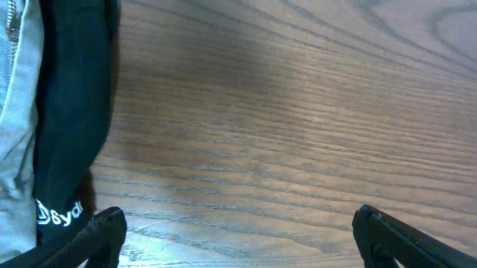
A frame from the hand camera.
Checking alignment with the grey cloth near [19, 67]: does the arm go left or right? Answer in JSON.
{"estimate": "left"}
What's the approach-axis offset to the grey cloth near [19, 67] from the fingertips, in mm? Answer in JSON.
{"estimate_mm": 69}
